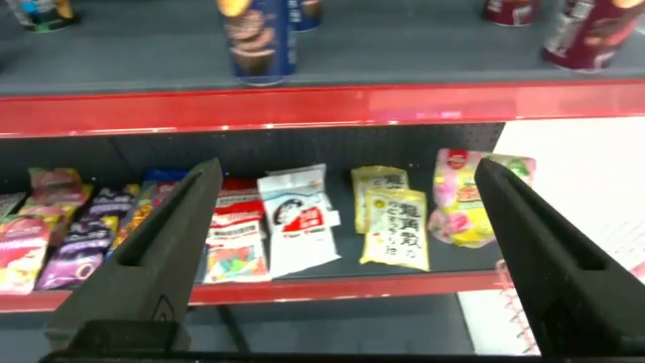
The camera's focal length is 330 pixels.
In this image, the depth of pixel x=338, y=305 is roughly 39.5 in.
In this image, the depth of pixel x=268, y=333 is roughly 37.8 in.
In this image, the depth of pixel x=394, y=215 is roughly 28.5 in.
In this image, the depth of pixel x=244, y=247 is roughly 26.2 in.
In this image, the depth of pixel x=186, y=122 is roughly 13.5 in.
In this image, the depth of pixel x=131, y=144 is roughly 30.0 in.
